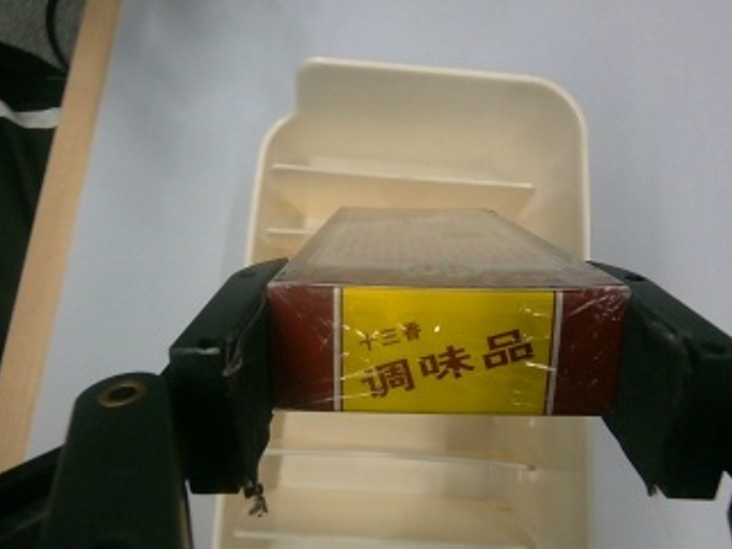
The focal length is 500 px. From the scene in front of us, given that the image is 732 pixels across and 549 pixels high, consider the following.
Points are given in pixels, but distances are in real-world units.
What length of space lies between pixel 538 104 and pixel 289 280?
0.181 m

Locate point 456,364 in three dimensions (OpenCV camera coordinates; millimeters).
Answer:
(13, 13, 72)

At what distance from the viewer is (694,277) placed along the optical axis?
290mm

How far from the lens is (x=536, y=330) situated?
0.234ft

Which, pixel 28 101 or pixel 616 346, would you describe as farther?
pixel 28 101

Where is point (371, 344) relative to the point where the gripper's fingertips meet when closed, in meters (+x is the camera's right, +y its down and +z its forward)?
(-0.012, 0.004, -0.040)

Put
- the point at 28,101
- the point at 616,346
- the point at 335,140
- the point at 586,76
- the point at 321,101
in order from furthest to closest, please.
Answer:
the point at 28,101 > the point at 586,76 > the point at 335,140 > the point at 321,101 > the point at 616,346

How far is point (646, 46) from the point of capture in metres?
0.318

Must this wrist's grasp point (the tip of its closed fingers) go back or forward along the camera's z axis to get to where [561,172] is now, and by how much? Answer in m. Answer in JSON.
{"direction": "forward", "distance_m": 0.101}

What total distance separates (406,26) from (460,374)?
0.985ft

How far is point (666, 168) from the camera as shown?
303mm

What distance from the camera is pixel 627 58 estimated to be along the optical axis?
31.6 centimetres

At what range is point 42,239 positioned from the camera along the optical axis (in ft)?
0.972

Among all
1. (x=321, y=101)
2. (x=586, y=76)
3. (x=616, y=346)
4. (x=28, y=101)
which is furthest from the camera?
(x=28, y=101)

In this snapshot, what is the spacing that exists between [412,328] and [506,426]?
19.6 centimetres

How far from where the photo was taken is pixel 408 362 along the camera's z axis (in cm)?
7.2

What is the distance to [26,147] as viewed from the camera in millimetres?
345

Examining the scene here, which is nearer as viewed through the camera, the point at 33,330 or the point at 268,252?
the point at 268,252

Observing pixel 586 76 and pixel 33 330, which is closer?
pixel 33 330

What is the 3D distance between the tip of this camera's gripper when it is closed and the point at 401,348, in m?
0.041

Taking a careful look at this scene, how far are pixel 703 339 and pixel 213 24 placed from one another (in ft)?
1.084

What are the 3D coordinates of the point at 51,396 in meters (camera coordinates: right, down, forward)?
(-0.167, 0.065, 0.270)

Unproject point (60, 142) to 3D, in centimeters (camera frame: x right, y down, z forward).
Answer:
(-18.4, -8.0, 30.5)

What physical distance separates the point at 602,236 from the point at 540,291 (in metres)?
0.252

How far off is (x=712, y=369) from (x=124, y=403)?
0.073m

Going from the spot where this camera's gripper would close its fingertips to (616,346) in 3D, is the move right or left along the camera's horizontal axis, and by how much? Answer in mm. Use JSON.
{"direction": "right", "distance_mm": 25}

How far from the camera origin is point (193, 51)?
309 mm
